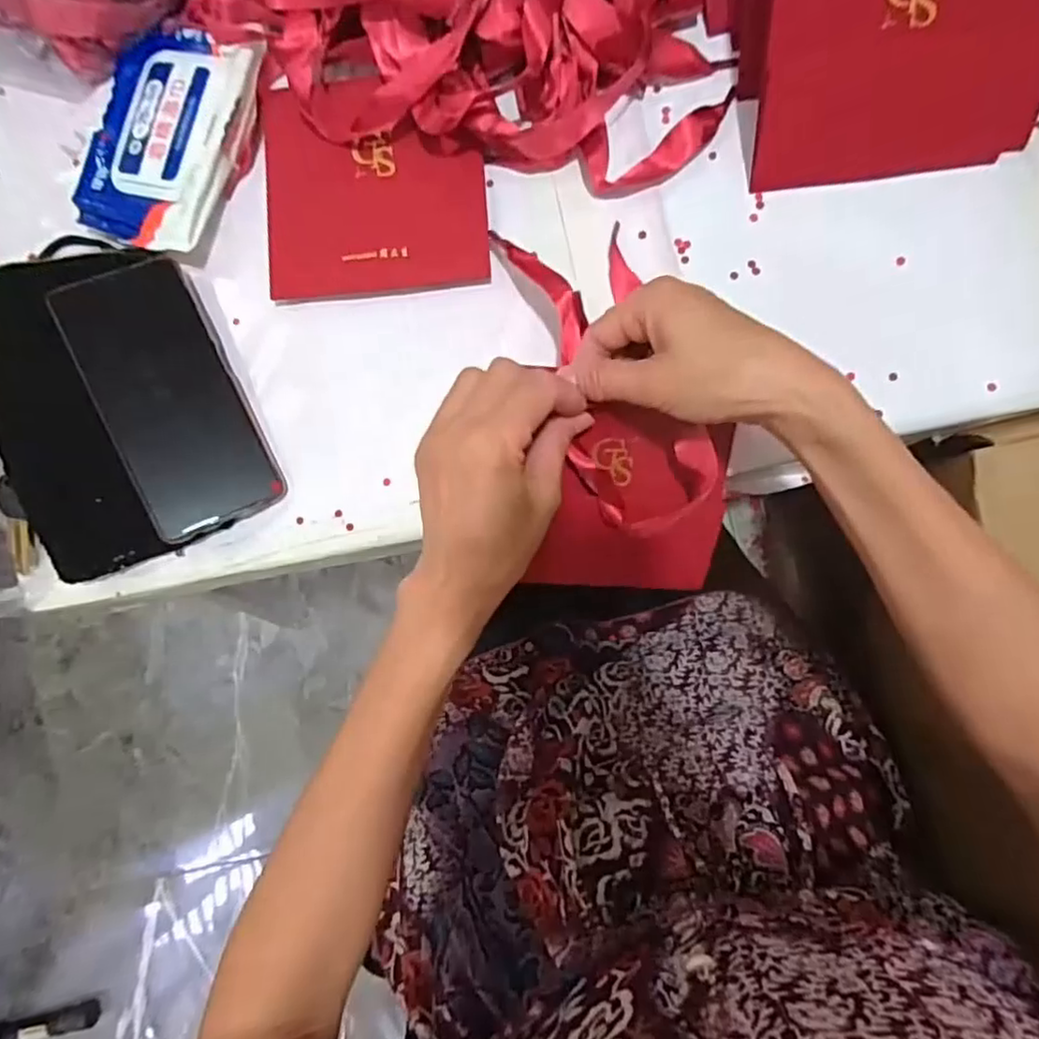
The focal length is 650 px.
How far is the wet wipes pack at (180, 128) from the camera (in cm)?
41.4
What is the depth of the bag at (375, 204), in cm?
41.1
